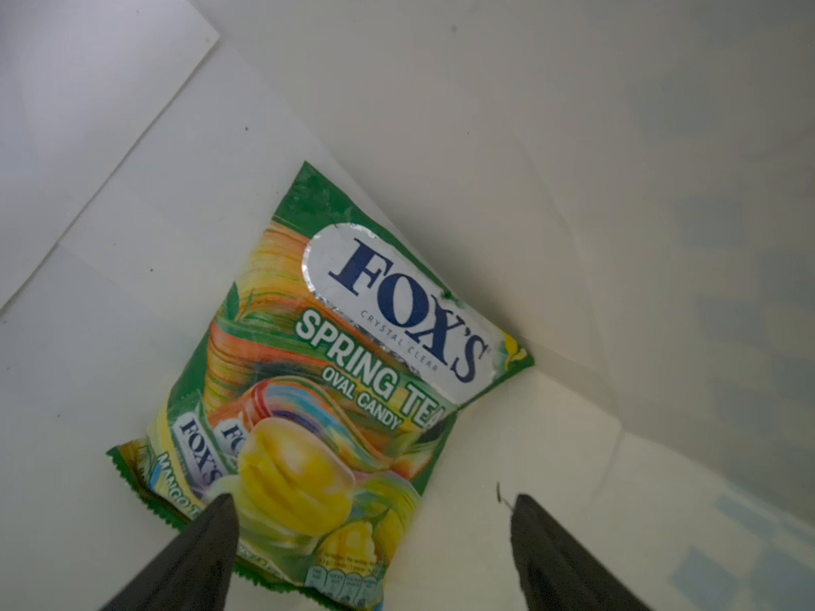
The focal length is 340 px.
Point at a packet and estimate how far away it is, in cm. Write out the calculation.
Pixel: (341, 361)
Edges: (210, 325), (430, 474)
Apparent span = sqrt((430 - 210)^2 + (474 - 325)^2) = 266 px
Real span ≈ 11.4 cm
Distance = focal length * real span / apparent span = 340 * 11.4 / 266 = 14.6 cm
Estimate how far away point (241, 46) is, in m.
0.123
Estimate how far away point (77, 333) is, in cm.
12.9
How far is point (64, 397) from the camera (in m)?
0.132
